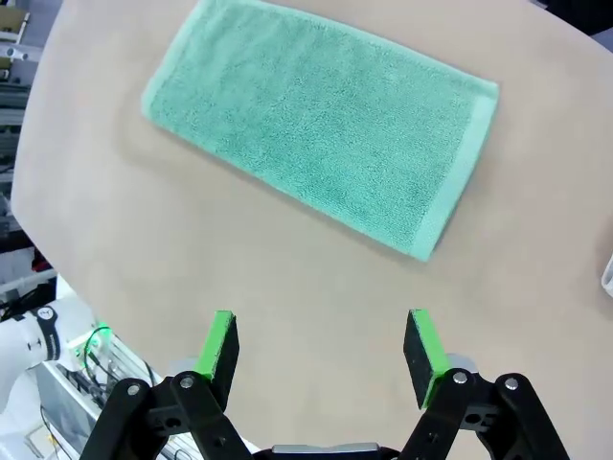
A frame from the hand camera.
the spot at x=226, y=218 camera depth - 14.4 inches
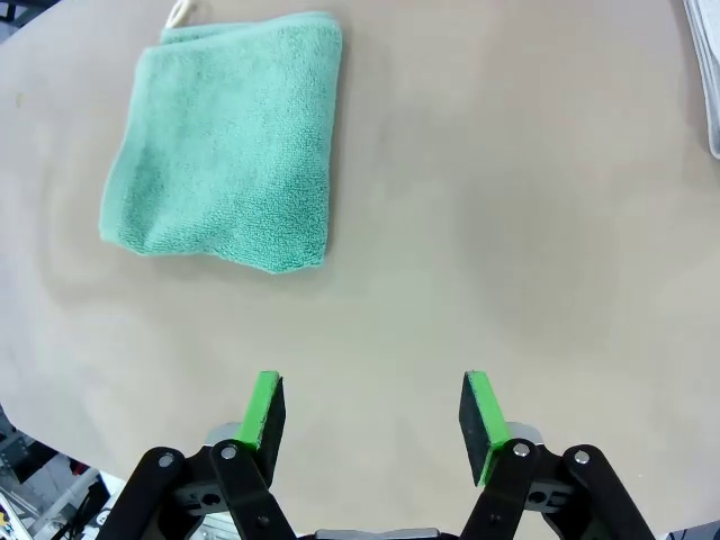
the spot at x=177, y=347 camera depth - 13.8 inches
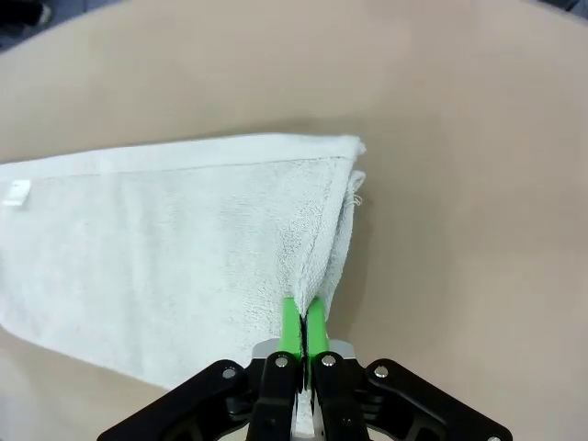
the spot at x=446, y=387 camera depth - 8.4 inches
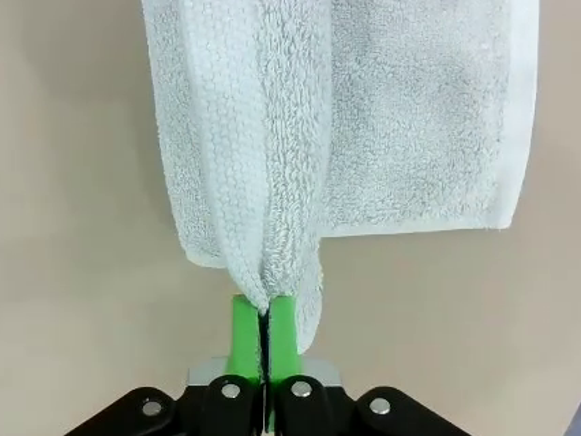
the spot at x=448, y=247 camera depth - 10.9 inches
